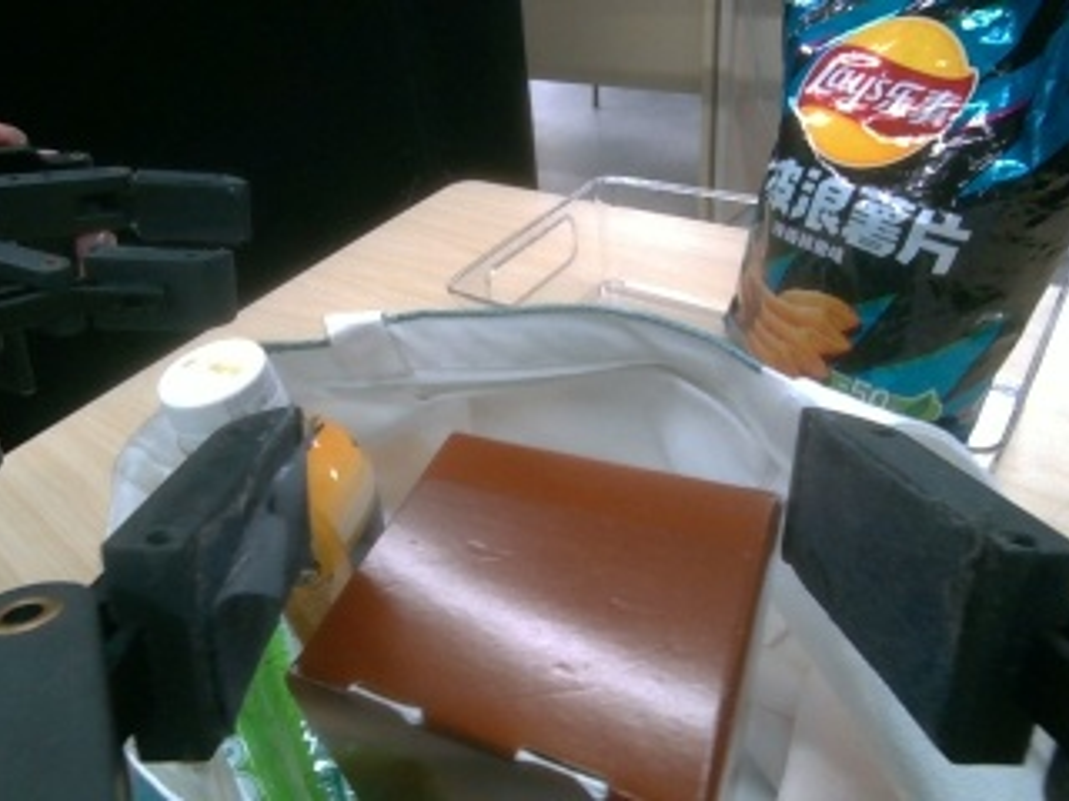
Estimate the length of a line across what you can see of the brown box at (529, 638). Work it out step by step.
Actual size ≈ 4.8 cm
Edge pixels: (337, 602), (741, 679)
Apparent size = √((741 − 337)² + (679 − 602)²) = 411 px
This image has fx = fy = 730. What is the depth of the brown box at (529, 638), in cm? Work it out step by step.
Depth = focal length × actual size ÷ apparent size = 730 × 4.8 ÷ 411 = 8.5 cm
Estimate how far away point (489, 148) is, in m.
1.524
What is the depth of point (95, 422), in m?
0.478
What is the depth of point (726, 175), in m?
1.708
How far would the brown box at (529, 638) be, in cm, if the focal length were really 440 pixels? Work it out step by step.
Depth = focal length × actual size ÷ apparent size = 440 × 4.8 ÷ 411 = 5.1 cm
